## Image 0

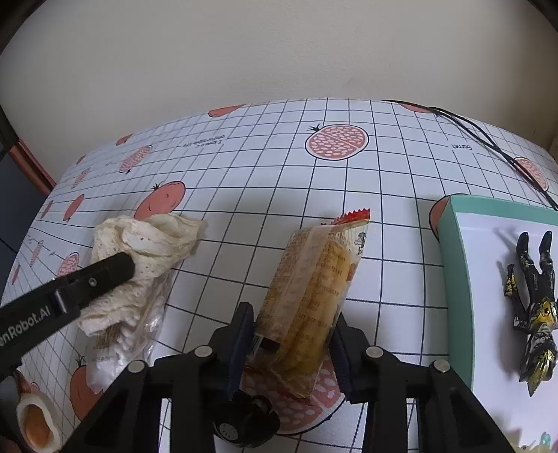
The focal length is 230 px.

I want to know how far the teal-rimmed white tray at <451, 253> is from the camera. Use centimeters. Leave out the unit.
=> 11.0
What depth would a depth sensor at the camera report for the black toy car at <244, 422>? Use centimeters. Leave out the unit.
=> 7.0
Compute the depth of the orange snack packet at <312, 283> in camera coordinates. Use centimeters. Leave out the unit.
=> 9.8
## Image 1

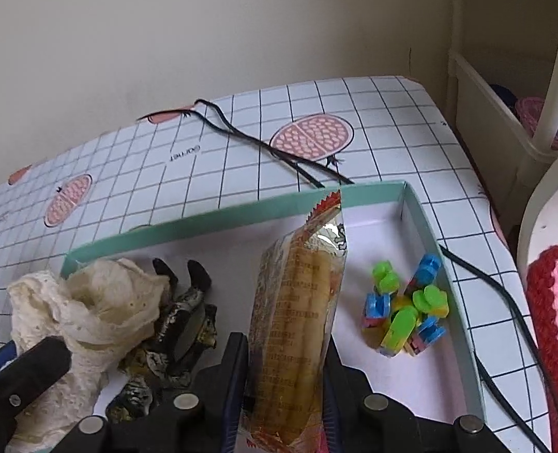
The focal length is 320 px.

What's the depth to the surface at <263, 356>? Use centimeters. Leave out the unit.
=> 9.7
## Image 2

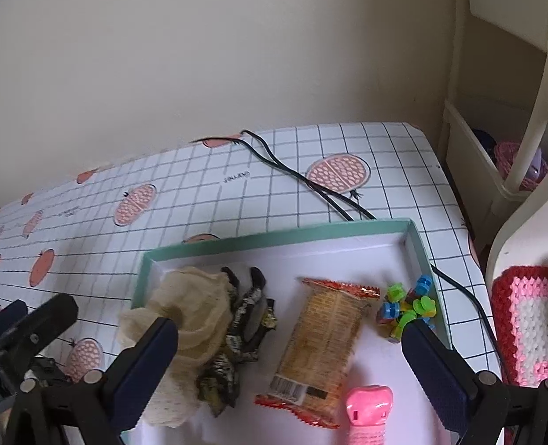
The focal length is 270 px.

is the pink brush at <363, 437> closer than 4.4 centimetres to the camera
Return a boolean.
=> false
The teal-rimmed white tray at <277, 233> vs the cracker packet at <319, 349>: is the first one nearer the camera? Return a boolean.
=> false
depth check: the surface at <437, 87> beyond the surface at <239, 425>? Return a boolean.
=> true
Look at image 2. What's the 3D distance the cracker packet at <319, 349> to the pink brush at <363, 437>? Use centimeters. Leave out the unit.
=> 6.2
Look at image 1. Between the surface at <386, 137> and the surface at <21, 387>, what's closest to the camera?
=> surface at <21, 387>
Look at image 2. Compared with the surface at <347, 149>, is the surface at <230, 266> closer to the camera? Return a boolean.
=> true
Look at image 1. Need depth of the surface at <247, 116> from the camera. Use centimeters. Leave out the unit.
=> 29.1
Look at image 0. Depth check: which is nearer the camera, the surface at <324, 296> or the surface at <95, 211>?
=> surface at <324, 296>
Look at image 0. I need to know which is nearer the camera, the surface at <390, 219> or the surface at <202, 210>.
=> surface at <390, 219>
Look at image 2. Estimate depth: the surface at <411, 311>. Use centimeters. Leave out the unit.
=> 13.7
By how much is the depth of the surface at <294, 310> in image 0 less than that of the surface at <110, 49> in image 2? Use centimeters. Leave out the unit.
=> 21.5
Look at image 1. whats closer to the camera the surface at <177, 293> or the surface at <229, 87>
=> surface at <177, 293>
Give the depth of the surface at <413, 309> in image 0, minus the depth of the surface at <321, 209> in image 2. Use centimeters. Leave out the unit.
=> -14.0
